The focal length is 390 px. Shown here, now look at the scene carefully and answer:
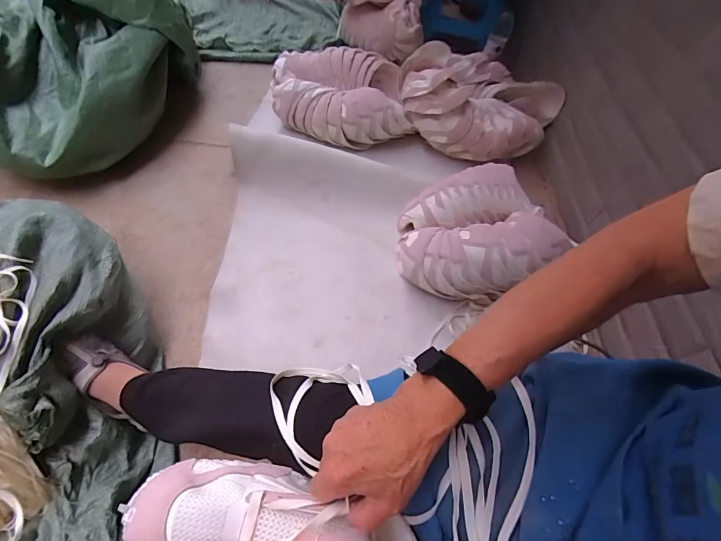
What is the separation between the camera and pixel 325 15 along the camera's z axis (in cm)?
165.6

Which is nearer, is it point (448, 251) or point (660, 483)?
point (660, 483)

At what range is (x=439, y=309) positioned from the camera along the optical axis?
85.4 cm

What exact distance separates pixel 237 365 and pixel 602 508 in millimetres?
579

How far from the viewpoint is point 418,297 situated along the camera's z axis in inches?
34.02

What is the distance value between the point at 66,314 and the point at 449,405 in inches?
22.66

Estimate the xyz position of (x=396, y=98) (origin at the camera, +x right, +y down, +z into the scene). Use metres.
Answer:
(0.107, -0.524, 1.210)

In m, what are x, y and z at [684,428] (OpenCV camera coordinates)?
(0.214, 0.105, 0.265)

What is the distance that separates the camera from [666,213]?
0.275m

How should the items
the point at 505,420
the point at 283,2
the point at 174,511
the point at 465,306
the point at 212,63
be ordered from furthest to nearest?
the point at 283,2 → the point at 212,63 → the point at 465,306 → the point at 505,420 → the point at 174,511

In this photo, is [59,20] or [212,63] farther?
[212,63]

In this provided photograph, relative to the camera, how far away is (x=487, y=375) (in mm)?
283

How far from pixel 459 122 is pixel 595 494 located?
0.966 m

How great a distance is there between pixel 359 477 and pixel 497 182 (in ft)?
2.520

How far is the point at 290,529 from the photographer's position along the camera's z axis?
0.300 meters

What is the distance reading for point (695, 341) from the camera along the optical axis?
25.45 inches

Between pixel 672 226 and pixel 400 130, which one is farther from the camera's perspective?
pixel 400 130

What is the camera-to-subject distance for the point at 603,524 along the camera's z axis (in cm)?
28.4

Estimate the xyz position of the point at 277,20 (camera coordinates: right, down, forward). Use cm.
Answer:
(-35.6, -105.4, 165.0)

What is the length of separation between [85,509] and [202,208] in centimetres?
69.1

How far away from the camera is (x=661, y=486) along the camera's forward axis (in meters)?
0.258

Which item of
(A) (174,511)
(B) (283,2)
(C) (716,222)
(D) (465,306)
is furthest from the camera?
(B) (283,2)

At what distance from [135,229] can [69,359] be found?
1.399 feet
